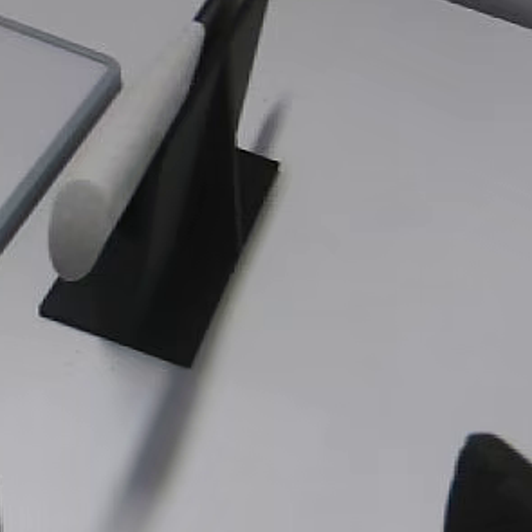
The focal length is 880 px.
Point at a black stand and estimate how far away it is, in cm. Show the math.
Location: (155, 285)
Edge pixels: (113, 340), (264, 14)
Apparent size = √((264 - 113)² + (340 - 14)²) = 359 px
Real size ≈ 17.7 cm
Depth = focal length × real size / apparent size = 880 × 17.7 / 359 = 43.4 cm
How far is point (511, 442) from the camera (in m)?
0.42
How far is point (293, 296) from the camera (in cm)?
45.7
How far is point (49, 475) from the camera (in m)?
0.37
